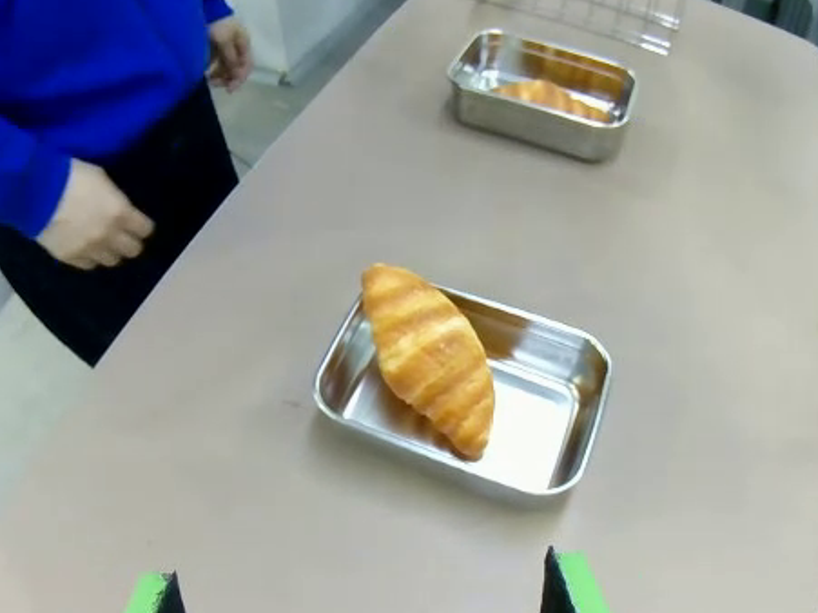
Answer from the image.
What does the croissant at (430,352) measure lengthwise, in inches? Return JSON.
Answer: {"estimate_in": 5}
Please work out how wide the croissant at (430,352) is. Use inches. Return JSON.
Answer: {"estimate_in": 3}
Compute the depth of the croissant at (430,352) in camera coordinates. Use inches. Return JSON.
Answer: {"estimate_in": 17}
